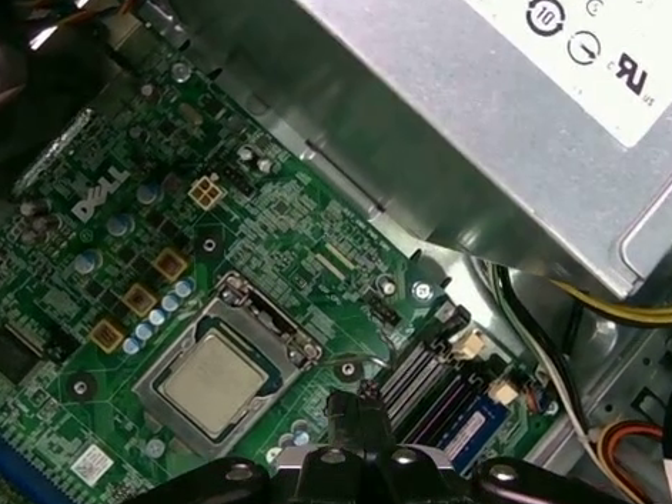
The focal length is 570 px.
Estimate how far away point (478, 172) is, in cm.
9.2
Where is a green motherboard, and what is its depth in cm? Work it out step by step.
Pixel: (156, 313)
Edge pixels: (27, 460), (303, 162)
Apparent span = sqrt((303 - 27)^2 + (460 - 162)^2) = 406 px
Physical span: about 16.0 cm
Depth = focal length * physical span / apparent span = 570 * 16.0 / 406 = 22.5 cm
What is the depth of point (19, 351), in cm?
21.8
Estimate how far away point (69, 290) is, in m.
0.22
